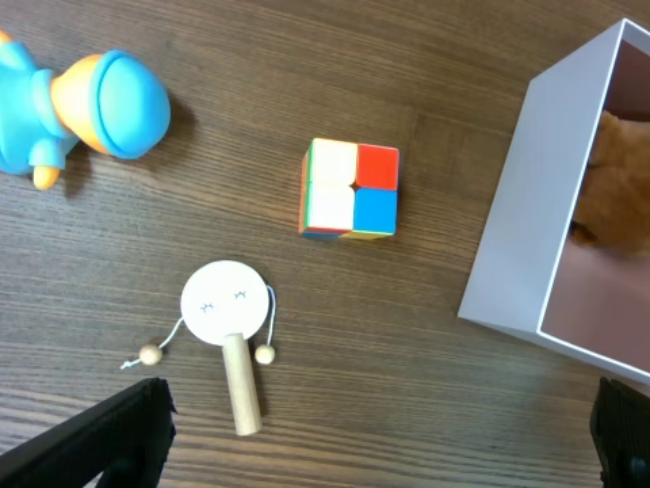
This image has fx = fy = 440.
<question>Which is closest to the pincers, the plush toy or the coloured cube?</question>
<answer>the coloured cube</answer>
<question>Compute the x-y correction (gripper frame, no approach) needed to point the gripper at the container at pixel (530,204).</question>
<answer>9.3 centimeters right, 2.7 centimeters down</answer>
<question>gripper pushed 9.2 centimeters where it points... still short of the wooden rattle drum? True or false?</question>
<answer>true</answer>
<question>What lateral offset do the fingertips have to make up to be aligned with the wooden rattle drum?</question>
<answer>9.2 centimeters left</answer>
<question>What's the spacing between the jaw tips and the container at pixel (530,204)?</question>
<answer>about 21.4 centimeters</answer>
